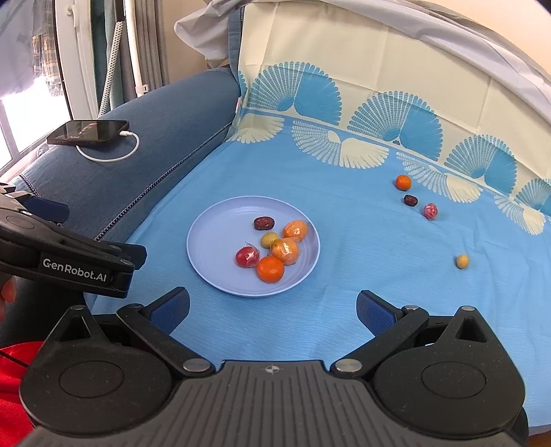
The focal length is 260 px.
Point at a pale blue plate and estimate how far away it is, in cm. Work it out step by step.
Position in the image: (214, 248)
Endpoints: (186, 246), (320, 246)
Size in pixels = 320 - 186 = 134 px
True size ~ 20.4 cm
Distance = focal length * true size / size in pixels = 260 * 20.4 / 134 = 39.6 cm
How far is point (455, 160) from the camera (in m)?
0.599
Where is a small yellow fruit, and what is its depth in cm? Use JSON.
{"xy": [462, 261], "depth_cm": 38.1}
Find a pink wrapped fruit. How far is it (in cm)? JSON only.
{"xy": [429, 210], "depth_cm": 46.7}
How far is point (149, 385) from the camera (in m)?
0.046
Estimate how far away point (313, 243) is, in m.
0.401
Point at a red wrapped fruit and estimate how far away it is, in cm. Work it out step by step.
Position in the image: (246, 256)
Endpoints: (235, 256), (260, 256)
Size in pixels = 260 - 235 = 25 px
True size ~ 3.6 cm
Distance = focal length * true size / size in pixels = 260 * 3.6 / 25 = 37.4 cm
